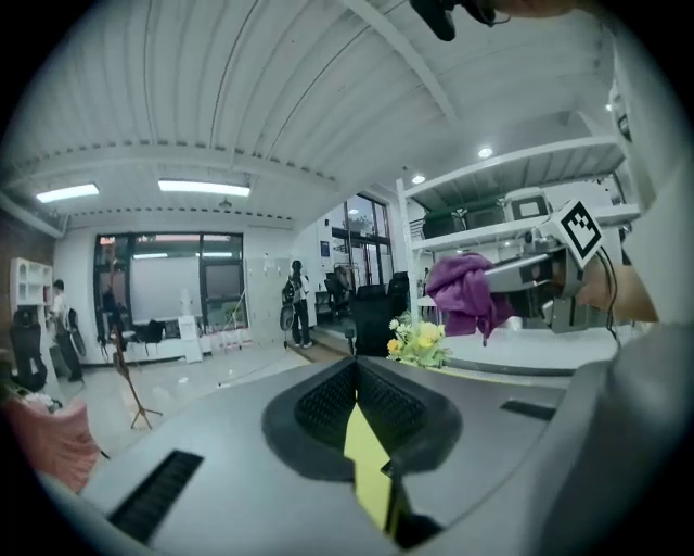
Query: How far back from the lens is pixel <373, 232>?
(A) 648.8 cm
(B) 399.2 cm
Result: (A) 648.8 cm
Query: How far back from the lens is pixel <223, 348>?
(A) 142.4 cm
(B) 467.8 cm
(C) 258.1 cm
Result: (C) 258.1 cm
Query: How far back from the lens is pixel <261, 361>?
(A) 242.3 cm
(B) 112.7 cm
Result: (A) 242.3 cm
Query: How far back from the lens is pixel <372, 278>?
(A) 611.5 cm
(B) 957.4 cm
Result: (A) 611.5 cm
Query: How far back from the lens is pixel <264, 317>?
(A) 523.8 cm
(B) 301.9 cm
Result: (B) 301.9 cm
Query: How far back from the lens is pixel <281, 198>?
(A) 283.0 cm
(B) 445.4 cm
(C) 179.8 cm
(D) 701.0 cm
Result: (A) 283.0 cm
